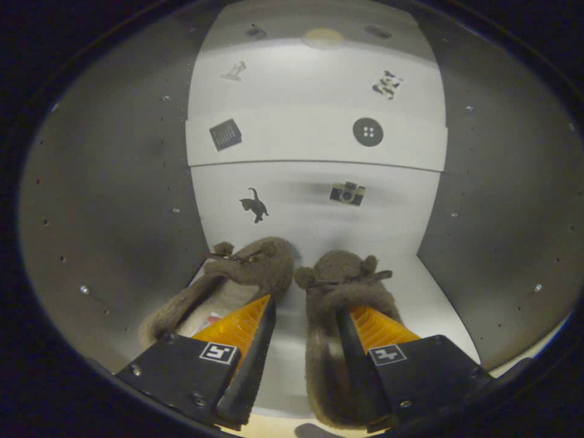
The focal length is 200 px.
Looking at the cat at pixel x=254, y=205 and the dark square at pixel x=225, y=134, what sits nearer the lens is the dark square.
The estimated depth of the white back panel at pixel x=311, y=219 from the camera is 27 cm.
Of the round button at pixel x=367, y=132 and point x=276, y=363, the one with the larger depth is the round button at pixel x=367, y=132.
Comparing point x=213, y=221 with point x=298, y=92, the nearer to the camera is point x=298, y=92.
Point x=449, y=212 appears at a camera distance of 20 cm.
Taking depth into account, the dark square at pixel x=225, y=134 and the cat at pixel x=254, y=205 are 12 cm apart.
The vector from the round button at pixel x=367, y=132 to the white back panel at pixel x=311, y=219 has a length of 15 cm.
